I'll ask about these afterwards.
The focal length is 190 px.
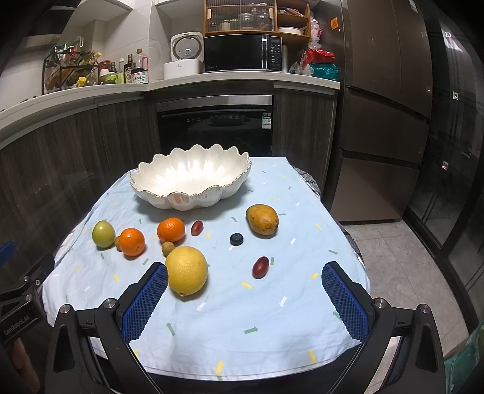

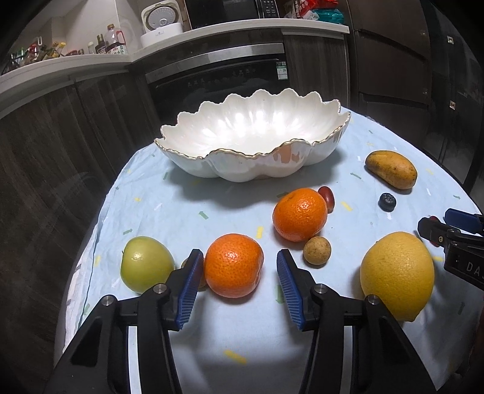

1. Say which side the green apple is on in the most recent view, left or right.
Left.
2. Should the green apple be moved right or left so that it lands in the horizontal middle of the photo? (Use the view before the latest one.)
Right.
